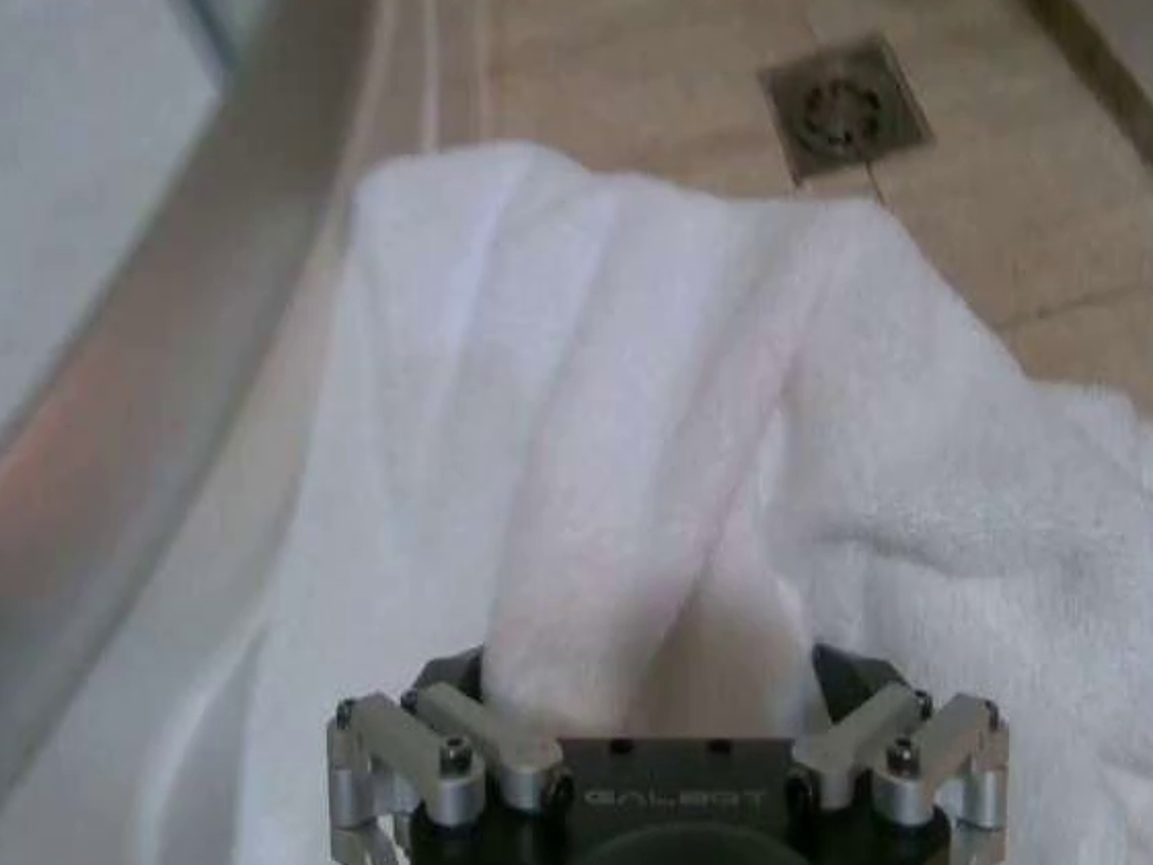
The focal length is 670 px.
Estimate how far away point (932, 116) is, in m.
0.579
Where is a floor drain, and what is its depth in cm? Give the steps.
Location: (845, 103)
Opposite edges: (779, 127), (908, 86)
Apparent span = √((908 − 779)² + (127 − 86)²) = 135 px
True span ≈ 11.7 cm
Depth = focal length × true span / apparent span = 670 × 11.7 / 135 = 58.1 cm
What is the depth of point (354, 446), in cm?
29.8
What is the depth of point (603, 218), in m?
0.290
